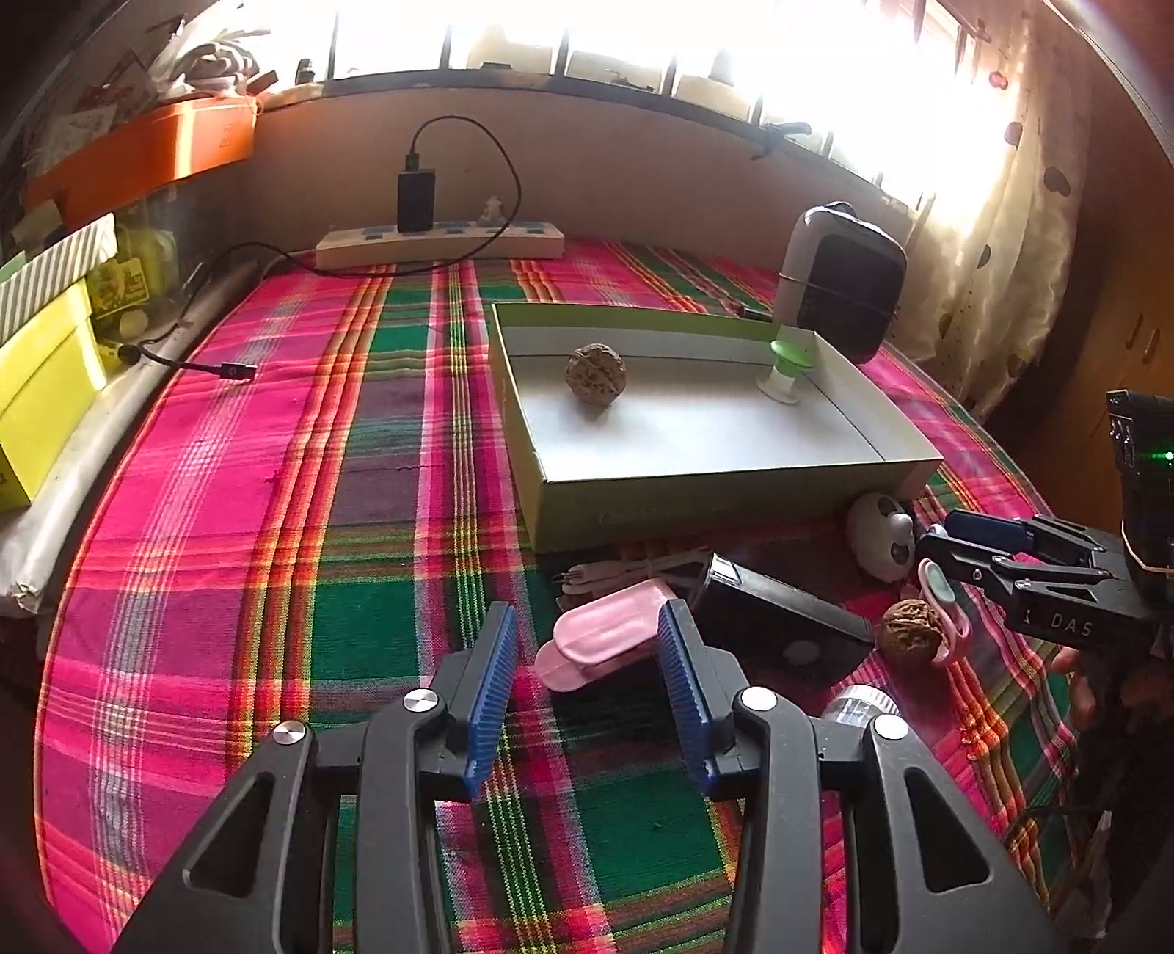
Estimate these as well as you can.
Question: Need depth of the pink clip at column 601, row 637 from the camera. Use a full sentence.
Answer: In camera coordinates, the pink clip at column 601, row 637 has a depth of 12.0 centimeters.

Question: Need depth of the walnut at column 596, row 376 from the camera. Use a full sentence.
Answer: In camera coordinates, the walnut at column 596, row 376 has a depth of 21.8 centimeters.

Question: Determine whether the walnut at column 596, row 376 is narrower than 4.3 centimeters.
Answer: Yes

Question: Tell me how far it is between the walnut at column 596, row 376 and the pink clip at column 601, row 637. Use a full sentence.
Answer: The Euclidean distance from the walnut at column 596, row 376 to the pink clip at column 601, row 637 measures 13.9 centimeters.

